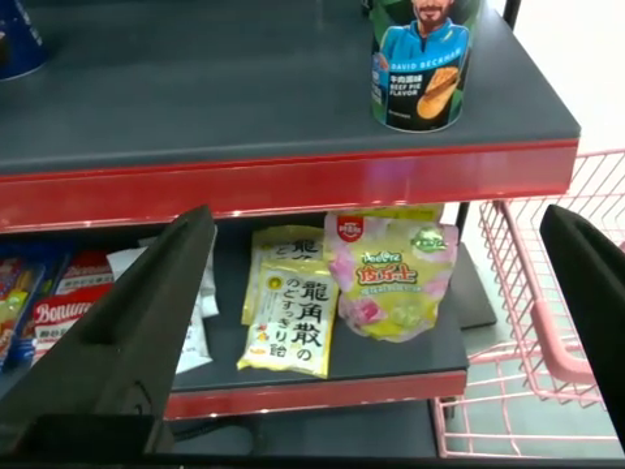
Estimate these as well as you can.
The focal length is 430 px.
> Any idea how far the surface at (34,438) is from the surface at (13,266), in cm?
They're about 84 cm apart.
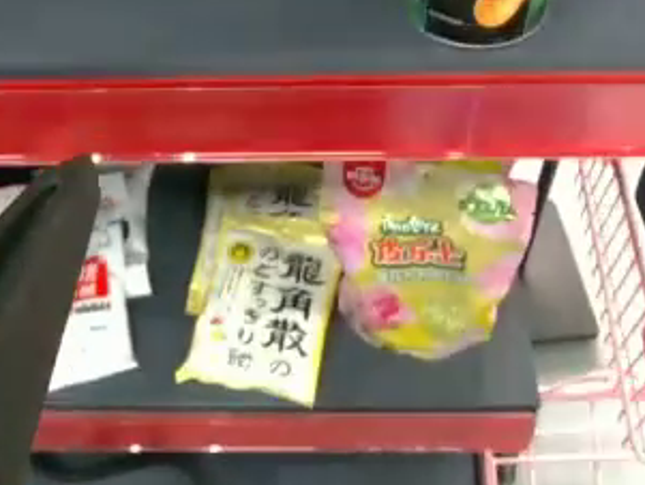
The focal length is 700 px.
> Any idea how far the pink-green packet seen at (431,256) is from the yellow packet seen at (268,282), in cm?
They're about 19 cm apart.
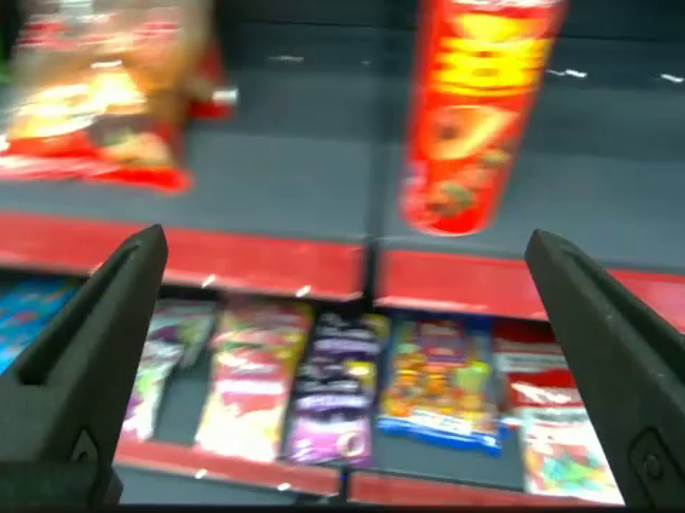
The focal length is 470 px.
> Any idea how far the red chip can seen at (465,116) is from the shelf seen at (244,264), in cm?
They're about 18 cm apart.
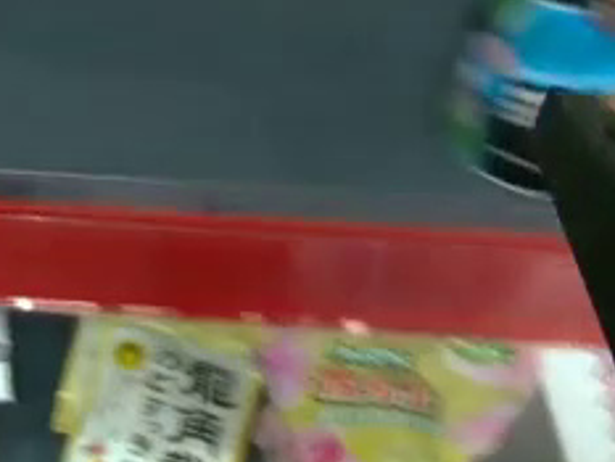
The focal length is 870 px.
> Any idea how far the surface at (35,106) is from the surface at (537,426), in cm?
They're about 111 cm apart.
